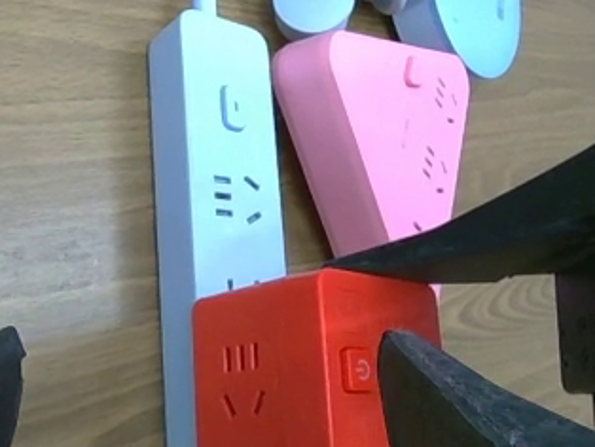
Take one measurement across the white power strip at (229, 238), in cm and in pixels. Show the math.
Actual size ≈ 4.9 cm
Opposite edges: (159, 242), (283, 236)
Apparent size = √((283 − 159)² + (242 − 236)²) = 124 px
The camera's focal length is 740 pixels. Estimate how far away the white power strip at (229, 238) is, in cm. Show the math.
Depth = focal length × actual size ÷ apparent size = 740 × 4.9 ÷ 124 = 29.2 cm
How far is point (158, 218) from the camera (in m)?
0.28
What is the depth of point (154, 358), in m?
0.28
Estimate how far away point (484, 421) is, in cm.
9.4
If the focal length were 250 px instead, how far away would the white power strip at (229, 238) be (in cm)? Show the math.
Depth = focal length × actual size ÷ apparent size = 250 × 4.9 ÷ 124 = 9.9 cm
